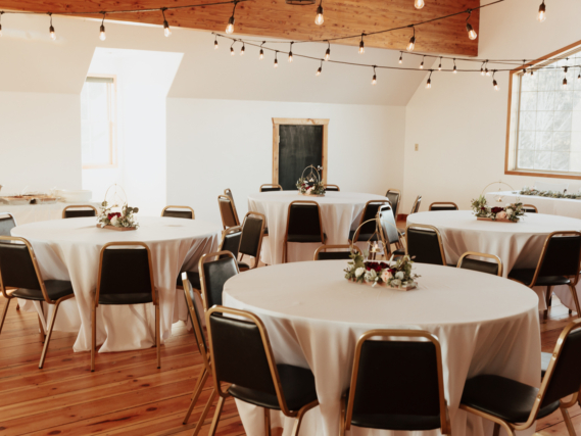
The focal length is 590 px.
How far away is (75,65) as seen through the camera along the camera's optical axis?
8172mm

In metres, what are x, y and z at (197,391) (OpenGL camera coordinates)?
(-0.54, -1.01, -3.44)

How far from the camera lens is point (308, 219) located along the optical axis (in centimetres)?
648

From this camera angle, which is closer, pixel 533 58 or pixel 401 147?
pixel 533 58

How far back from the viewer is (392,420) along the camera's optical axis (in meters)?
2.46

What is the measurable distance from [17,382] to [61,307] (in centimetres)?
85

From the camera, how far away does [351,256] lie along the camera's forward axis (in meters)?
3.37

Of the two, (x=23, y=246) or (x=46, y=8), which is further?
(x=46, y=8)

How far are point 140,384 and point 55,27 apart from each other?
5406mm

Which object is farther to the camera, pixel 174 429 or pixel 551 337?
pixel 551 337

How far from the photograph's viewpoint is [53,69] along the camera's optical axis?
26.6ft

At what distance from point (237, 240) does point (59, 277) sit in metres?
1.42

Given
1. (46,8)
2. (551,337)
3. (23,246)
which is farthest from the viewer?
(46,8)

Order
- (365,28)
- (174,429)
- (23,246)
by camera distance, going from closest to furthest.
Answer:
(174,429), (23,246), (365,28)

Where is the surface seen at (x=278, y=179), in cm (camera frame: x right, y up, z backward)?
(-23, 72, -1105)

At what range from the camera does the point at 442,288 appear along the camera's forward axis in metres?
3.23

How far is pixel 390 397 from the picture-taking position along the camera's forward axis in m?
2.40

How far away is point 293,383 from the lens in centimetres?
271

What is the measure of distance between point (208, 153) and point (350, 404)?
809 cm

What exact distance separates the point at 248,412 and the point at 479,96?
30.6 feet

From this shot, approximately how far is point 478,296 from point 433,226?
2.12 meters

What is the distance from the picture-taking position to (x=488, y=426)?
2.99 metres

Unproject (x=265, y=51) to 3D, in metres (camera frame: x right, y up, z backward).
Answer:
(-0.39, 2.67, -9.48)
